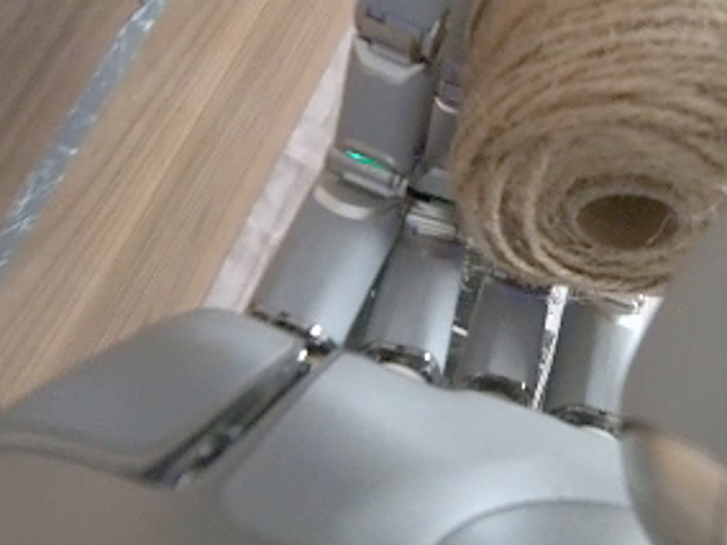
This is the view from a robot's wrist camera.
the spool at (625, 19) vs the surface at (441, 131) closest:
the spool at (625, 19)
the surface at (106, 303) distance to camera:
41.1 centimetres
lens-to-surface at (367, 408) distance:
7.6 centimetres
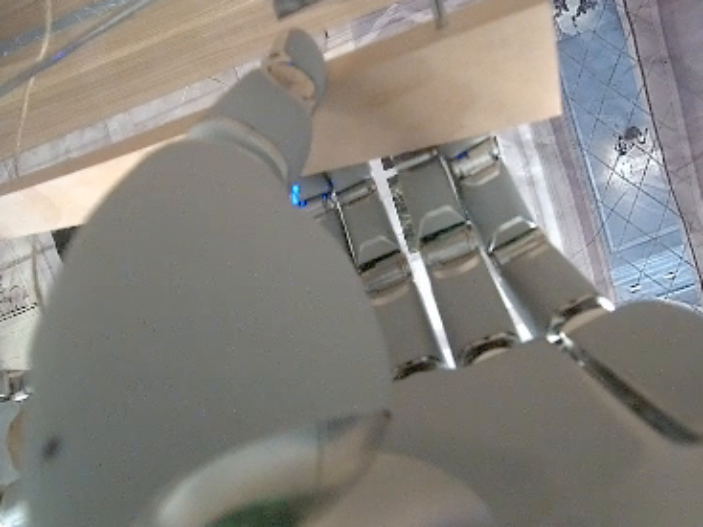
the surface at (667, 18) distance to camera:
61.0 centimetres
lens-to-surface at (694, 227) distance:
63.9 centimetres
